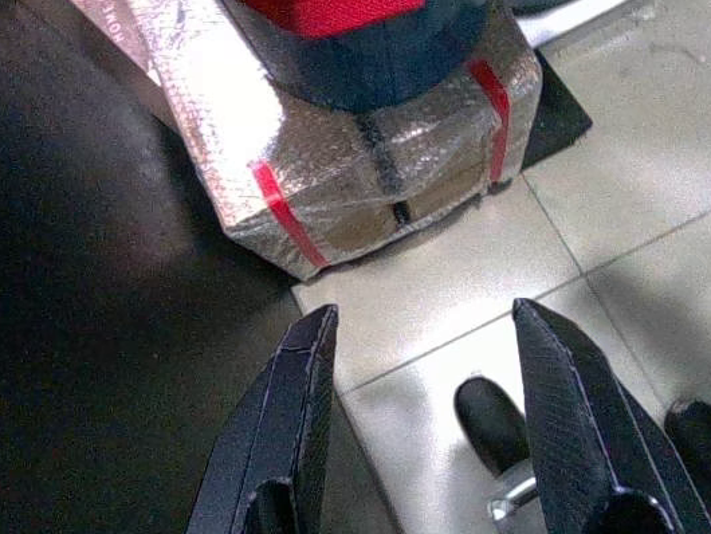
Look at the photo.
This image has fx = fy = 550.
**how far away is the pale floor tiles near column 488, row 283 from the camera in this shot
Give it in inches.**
The camera is 27.5 in from the pale floor tiles near column 488, row 283.

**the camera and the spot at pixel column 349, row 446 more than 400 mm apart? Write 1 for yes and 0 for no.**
1

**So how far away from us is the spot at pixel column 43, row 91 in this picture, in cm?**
It's 35.9 cm away.

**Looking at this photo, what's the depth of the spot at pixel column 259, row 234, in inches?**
About 20.2 in.

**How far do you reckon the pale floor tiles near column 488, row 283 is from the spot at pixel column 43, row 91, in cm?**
Estimated: 52.7 cm.

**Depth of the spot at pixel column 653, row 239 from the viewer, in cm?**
Looks like 67.9 cm.

